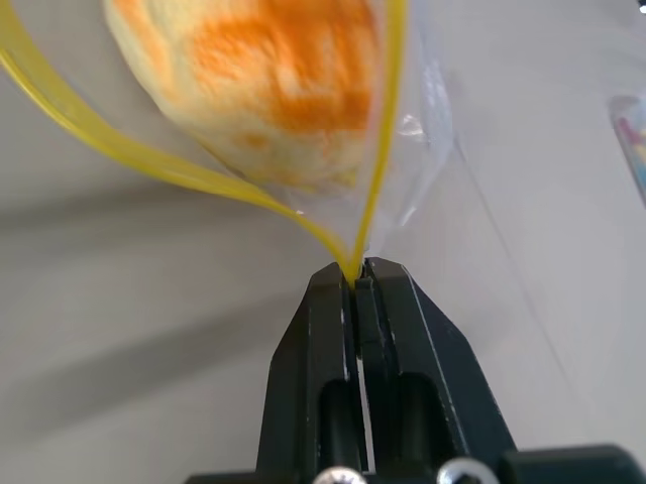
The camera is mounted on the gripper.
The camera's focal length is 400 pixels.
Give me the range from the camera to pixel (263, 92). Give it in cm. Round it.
9 centimetres.
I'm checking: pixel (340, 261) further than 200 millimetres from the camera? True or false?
False.
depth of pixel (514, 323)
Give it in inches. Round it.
7 inches.
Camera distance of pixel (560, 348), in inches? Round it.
8 inches.
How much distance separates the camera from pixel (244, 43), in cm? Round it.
9 centimetres.
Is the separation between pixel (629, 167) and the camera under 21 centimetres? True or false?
False.
